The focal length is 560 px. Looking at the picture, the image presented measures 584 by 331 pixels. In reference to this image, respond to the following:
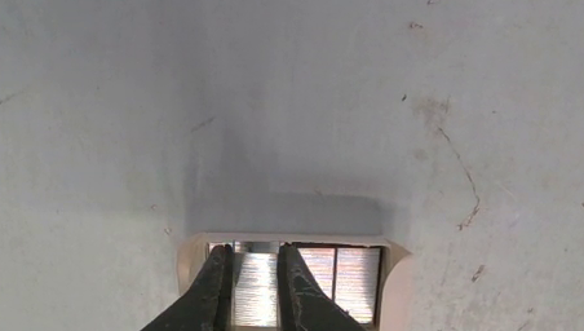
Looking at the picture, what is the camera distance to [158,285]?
168 millimetres

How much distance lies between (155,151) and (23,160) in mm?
39

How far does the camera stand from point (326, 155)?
0.520ft

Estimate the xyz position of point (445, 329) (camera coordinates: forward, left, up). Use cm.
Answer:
(17.4, -4.8, -5.1)

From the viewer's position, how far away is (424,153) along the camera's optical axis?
159mm

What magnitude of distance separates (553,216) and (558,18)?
0.182ft

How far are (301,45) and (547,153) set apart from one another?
75 millimetres

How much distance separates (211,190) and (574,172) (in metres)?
0.10

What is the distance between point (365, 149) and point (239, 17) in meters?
0.05

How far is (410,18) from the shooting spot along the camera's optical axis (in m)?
0.15

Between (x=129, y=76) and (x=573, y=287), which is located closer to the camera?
(x=129, y=76)

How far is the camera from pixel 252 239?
0.16 metres

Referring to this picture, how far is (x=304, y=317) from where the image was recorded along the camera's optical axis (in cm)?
9.4

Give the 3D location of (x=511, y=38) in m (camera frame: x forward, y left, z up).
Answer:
(0.151, -0.057, 0.033)

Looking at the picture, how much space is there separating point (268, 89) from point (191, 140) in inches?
1.01

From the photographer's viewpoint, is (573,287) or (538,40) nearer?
(538,40)

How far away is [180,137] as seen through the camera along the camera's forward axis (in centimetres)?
15.6

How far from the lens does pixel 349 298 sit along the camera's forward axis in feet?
0.55

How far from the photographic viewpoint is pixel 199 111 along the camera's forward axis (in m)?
0.15

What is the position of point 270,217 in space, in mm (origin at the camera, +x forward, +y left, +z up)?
(163, 7, -16)
